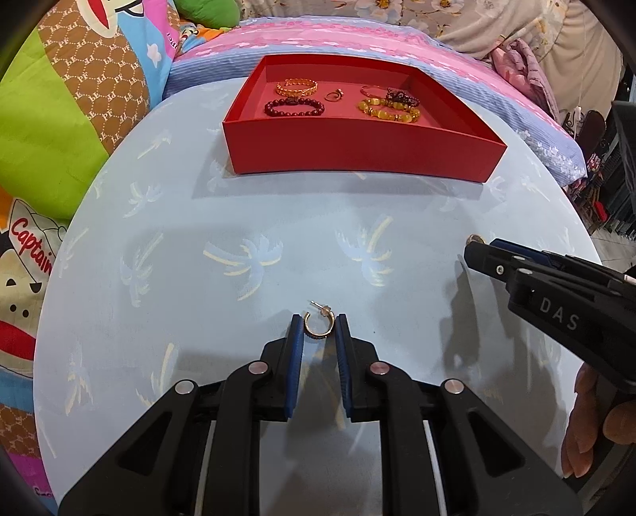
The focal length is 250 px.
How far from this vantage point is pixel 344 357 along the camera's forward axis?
3.48 inches

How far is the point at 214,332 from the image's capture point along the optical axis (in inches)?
4.83

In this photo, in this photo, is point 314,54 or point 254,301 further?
point 314,54

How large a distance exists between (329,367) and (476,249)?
11.7 centimetres

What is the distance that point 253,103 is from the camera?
0.745 ft

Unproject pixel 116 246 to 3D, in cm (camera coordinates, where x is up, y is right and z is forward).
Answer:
(0.9, -15.9, 14.5)

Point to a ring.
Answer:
[333, 94]

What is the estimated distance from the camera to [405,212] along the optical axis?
17.3 cm

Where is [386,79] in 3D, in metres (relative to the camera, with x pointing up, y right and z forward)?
(0.285, 0.110, 0.304)

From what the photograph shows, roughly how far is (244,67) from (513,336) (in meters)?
0.548

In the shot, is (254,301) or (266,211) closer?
(254,301)

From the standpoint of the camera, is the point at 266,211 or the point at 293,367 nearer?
the point at 293,367

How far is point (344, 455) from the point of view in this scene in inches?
3.65

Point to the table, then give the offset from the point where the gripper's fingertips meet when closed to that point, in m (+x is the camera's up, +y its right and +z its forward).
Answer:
(239, 218), offset (0.062, -0.055, 0.032)

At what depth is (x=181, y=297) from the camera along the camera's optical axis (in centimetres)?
13.1

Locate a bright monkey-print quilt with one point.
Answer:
(72, 119)

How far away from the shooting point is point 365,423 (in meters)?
0.102

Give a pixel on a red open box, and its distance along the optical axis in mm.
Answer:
(358, 153), 173 mm

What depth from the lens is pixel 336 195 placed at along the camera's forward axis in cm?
17.7

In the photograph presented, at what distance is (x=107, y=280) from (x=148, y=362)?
74 millimetres

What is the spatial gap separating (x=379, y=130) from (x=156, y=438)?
7.91 inches
